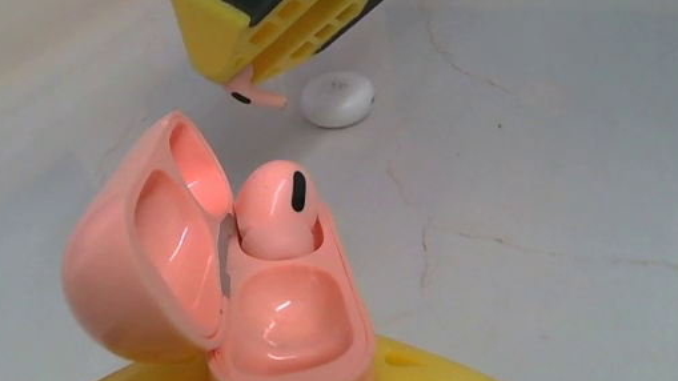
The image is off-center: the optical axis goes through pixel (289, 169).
- Determine the 3D coordinates of the small round white disc in the camera frame, defined as x right, y down, z forward, and express them in inches.
= 1.2, -1.7, 13.2
- Give the position of the lid in the camera frame (x right, y down, z forward), in inches.
= -0.6, 0.4, 2.2
